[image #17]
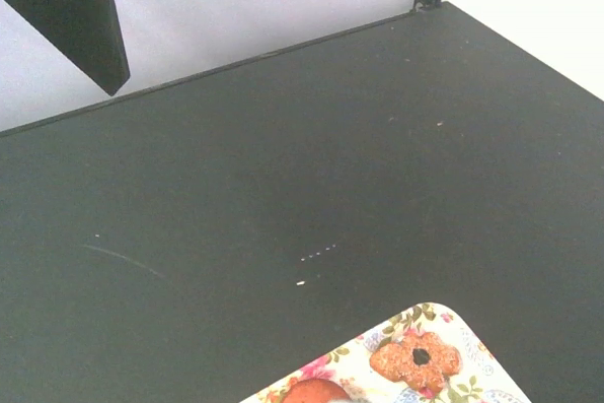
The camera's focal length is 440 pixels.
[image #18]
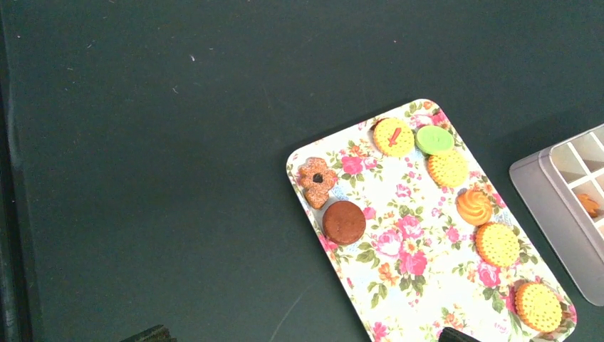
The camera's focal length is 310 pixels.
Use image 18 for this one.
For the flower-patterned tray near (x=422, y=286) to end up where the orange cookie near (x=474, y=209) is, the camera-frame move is 7 cm to the right, 8 cm up and 3 cm forward.
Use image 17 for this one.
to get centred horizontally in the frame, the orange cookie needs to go left.
